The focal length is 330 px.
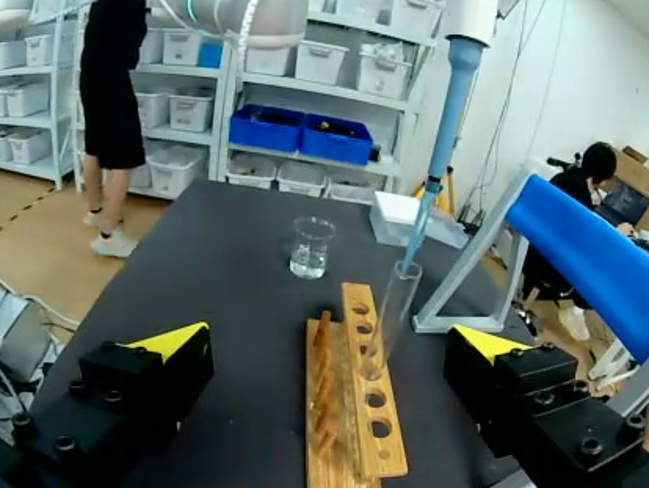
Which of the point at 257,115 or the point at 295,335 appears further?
the point at 257,115

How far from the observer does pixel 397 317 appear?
0.247m

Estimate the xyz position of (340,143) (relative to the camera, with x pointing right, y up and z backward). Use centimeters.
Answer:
(9.2, 56.6, -181.2)

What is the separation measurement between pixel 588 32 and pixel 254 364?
138.69 inches

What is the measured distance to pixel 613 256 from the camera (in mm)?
212

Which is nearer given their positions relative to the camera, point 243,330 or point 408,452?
point 408,452

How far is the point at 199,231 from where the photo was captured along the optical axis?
591 millimetres

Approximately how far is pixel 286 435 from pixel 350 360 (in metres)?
0.108

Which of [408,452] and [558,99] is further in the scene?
[558,99]

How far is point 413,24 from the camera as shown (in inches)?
60.85

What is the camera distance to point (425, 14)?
1.500 metres

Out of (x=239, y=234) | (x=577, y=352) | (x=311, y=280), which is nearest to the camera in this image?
(x=311, y=280)

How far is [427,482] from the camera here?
0.869 feet

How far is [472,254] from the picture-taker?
0.407m

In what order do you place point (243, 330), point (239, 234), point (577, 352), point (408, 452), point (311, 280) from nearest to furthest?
1. point (408, 452)
2. point (243, 330)
3. point (311, 280)
4. point (239, 234)
5. point (577, 352)

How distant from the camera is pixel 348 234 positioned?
0.694 m

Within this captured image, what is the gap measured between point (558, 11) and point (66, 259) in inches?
158.38

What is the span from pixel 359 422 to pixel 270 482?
0.112 m

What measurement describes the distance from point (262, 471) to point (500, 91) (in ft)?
9.139

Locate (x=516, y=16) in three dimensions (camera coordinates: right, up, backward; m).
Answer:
(1.531, 1.762, -1.828)

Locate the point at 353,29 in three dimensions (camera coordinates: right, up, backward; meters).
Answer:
(0.188, 1.409, -1.849)

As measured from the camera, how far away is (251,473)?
0.836ft

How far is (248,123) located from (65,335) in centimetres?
145.3
